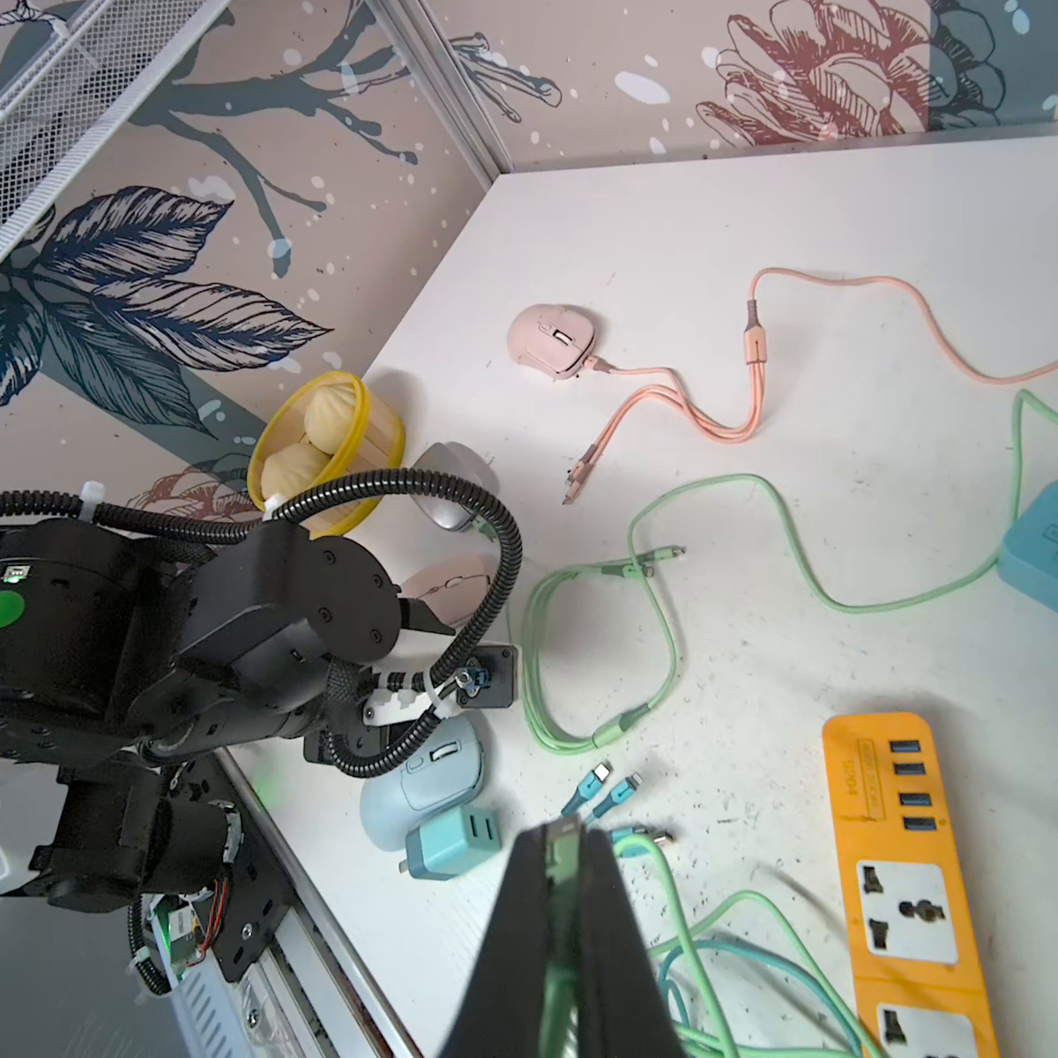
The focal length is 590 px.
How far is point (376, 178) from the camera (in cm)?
75.1
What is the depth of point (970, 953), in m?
0.242
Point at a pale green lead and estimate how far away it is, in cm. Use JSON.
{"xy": [558, 955], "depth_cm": 7.1}
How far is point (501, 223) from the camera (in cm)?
74.5
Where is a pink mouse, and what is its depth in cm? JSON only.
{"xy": [554, 341], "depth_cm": 54.2}
